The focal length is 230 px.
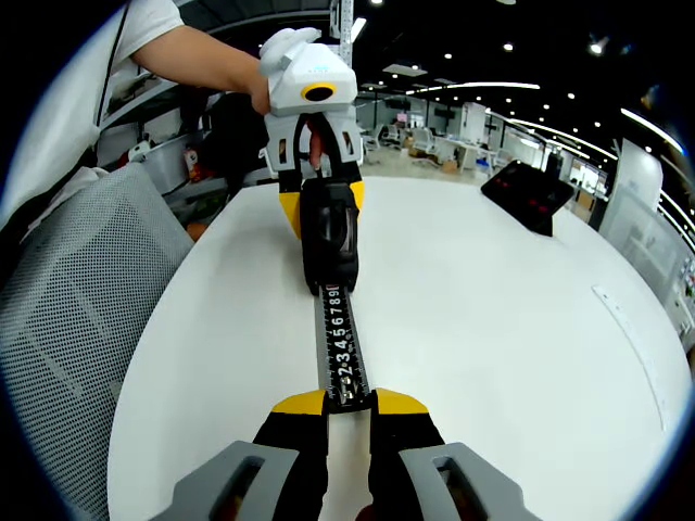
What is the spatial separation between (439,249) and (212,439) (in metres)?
0.281

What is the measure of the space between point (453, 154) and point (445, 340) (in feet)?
15.646

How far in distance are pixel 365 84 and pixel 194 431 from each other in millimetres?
6177

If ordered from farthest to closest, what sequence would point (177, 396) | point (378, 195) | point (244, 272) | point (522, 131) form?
1. point (522, 131)
2. point (378, 195)
3. point (244, 272)
4. point (177, 396)

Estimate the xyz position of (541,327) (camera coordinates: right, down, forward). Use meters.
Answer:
(0.183, 0.050, 0.161)

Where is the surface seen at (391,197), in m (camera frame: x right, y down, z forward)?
(0.074, -0.142, 0.393)

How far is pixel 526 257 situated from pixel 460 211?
14.8 cm

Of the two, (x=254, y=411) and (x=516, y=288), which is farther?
(x=516, y=288)

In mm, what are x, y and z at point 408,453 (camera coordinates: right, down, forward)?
(17, 53, 52)

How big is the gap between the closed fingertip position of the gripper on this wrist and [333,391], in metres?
0.017

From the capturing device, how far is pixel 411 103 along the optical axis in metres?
4.265

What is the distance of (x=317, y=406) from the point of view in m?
0.083

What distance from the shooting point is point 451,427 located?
106mm

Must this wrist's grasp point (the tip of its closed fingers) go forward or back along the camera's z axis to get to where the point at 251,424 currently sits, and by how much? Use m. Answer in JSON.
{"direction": "back", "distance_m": 0.020}

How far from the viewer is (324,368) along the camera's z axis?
0.141m

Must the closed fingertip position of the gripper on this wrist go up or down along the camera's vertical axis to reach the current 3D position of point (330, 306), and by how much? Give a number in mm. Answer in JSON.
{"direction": "up", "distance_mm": 39}

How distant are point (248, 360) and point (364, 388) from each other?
3.25 inches

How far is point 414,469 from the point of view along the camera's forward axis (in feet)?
0.146

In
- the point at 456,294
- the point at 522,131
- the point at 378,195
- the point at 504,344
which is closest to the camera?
the point at 504,344

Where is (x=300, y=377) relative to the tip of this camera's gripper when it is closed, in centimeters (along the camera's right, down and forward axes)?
(-3.6, 0.3, 0.9)

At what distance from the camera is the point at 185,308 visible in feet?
0.572

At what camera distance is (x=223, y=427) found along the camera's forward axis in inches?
3.96

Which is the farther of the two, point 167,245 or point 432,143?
point 432,143

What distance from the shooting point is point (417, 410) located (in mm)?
80

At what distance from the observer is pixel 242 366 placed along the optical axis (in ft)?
0.450

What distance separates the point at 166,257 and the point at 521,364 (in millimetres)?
396

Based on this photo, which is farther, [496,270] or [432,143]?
[432,143]
